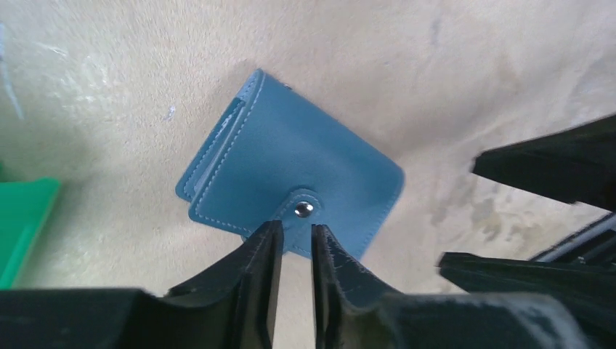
At what distance from the camera does pixel column 417, row 118 appear? [millimeters]
Answer:
196 mm
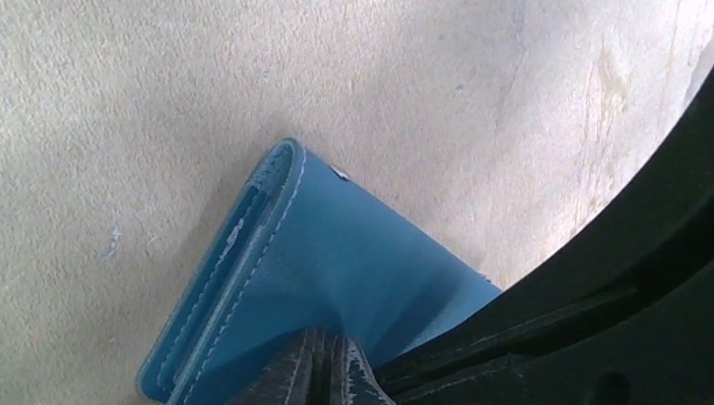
At what distance from the camera does pixel column 579, row 97 appear? [millimeters]
Answer:
239 mm
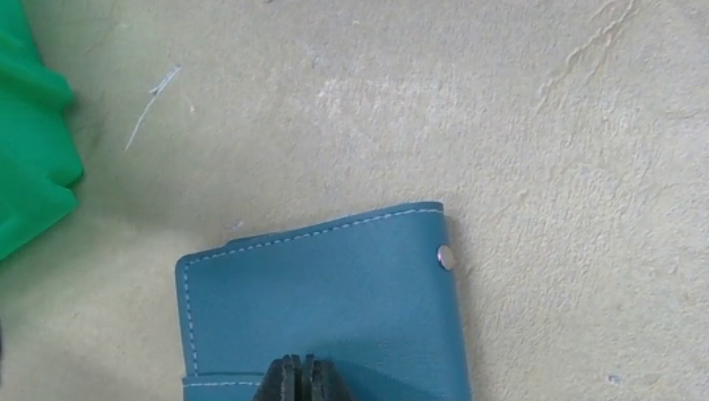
At what distance from the camera does pixel column 349, row 360 appear? [millimeters]
Answer:
149 mm
